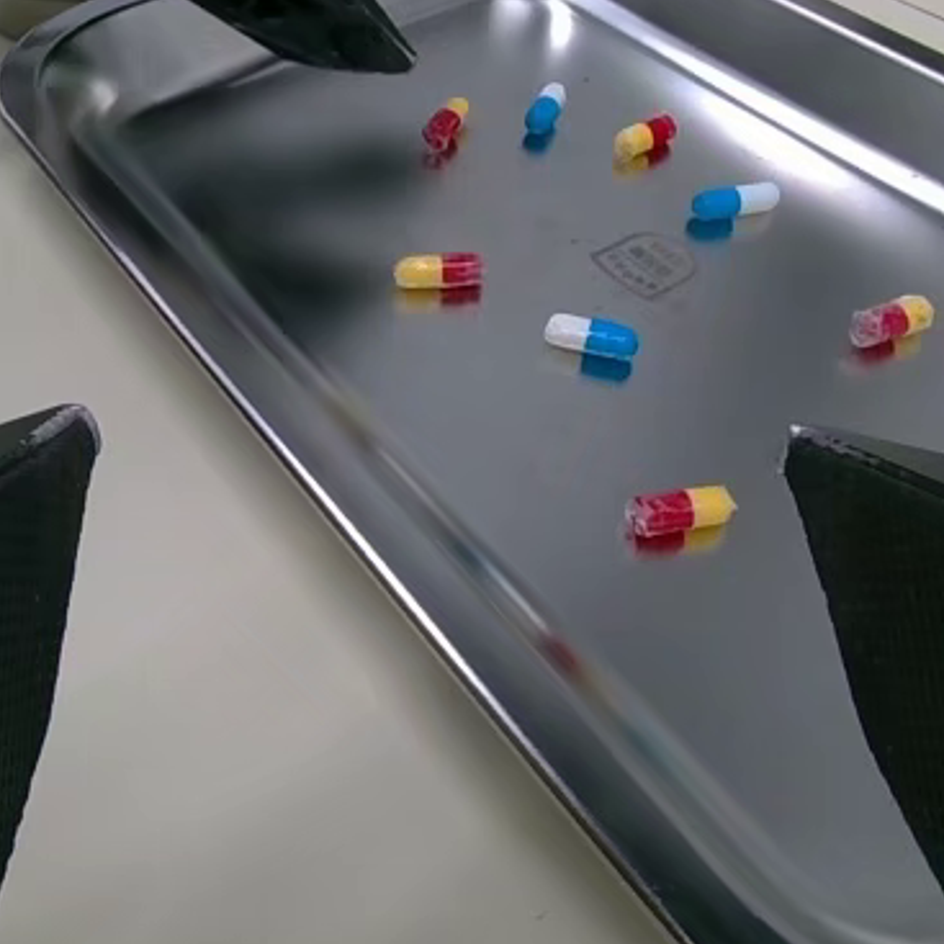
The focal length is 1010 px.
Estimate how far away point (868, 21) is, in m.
0.267
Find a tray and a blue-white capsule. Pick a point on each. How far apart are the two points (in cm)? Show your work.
Tray: at (670, 685), depth ~ 16.7 cm
Blue-white capsule: at (608, 338), depth ~ 21.5 cm
Difference in the image plane ~ 6.0 cm
Depth difference = 21.5 - 16.7 = 4.8 cm
Straight-line distance = sqrt(difference in the image plane**2 + depth difference**2) = sqrt(6.0**2 + 4.8**2) = 7.7 cm
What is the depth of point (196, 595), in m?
0.182
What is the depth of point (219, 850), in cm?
15.1
